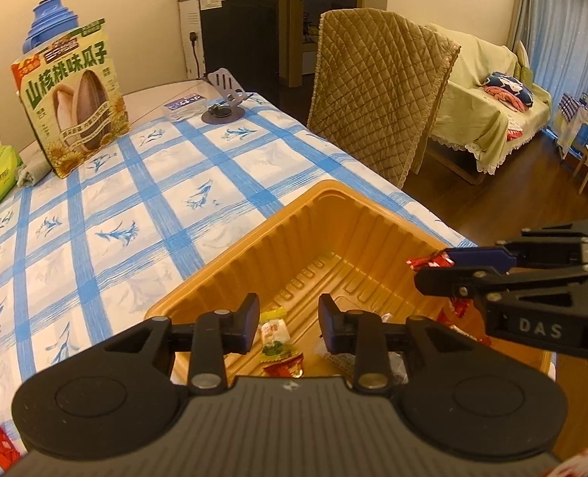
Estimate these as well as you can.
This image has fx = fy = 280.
[request] How far off is the spot at pixel (456, 182) from the spot at pixel (158, 103) in cm? Round it. Just the number.
[reply] 173
[request] If you measured from the camera, how much farther would the spot at pixel (456, 182) be than the spot at pixel (326, 42) in cm? Round it. Just the number.
[reply] 89
[request] Range to the spot at pixel (317, 276) in cm? Round it. Just the number.
[reply] 27
[request] How far are the spot at pixel (298, 314) and the spot at pixel (517, 127) from each other in cm? Round it. Just the number.
[reply] 214
[request] What's the straight distance from the spot at pixel (317, 276) over to the spot at pixel (326, 42) in cm? Round it. Just the number.
[reply] 78
[request] Check: the spot at pixel (298, 314) nearer than 50 cm to camera? Reply YES or NO.
[reply] YES
[request] am i right that the spot at pixel (243, 45) is further from camera than the spot at pixel (158, 103)
Reply YES or NO.
[reply] YES
